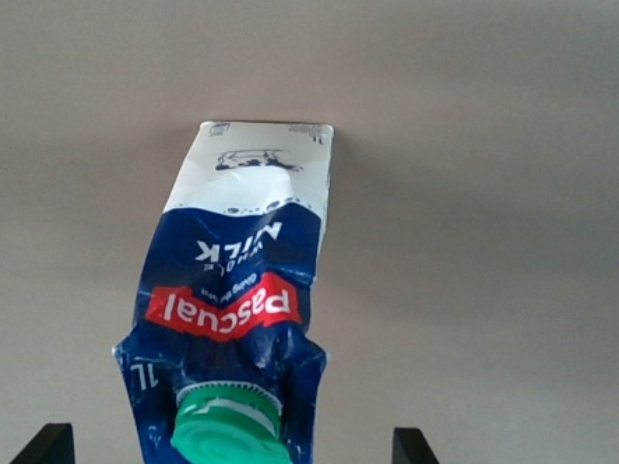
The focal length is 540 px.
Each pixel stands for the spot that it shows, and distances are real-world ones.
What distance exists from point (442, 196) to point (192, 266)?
0.18m

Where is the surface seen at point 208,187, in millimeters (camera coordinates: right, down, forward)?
(-42, -18, 221)

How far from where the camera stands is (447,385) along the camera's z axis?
40.1cm

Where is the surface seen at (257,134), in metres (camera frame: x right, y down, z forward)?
(-0.027, -0.049, 0.275)

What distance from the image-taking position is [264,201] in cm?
21.3

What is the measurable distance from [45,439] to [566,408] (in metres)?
0.39

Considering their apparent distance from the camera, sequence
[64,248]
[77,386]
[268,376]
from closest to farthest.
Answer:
1. [268,376]
2. [64,248]
3. [77,386]

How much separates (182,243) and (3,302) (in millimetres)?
253

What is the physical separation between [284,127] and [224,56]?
4.9 cm

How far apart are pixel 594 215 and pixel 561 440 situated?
0.20 m

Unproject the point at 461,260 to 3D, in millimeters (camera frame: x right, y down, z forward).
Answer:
(95, 18, 345)

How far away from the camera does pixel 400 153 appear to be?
309 mm

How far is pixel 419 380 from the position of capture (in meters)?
0.40

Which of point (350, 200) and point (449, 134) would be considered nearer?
point (449, 134)

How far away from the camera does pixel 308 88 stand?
29.1cm

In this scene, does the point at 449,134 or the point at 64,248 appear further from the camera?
the point at 64,248

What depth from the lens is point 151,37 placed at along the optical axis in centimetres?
27.8

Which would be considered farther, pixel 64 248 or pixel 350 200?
pixel 64 248

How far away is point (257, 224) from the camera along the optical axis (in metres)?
0.20

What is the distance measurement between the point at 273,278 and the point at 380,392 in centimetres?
27.0

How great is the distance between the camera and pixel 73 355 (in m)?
0.40

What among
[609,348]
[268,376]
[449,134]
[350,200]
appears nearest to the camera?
[268,376]

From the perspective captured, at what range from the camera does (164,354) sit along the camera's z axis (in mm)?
149
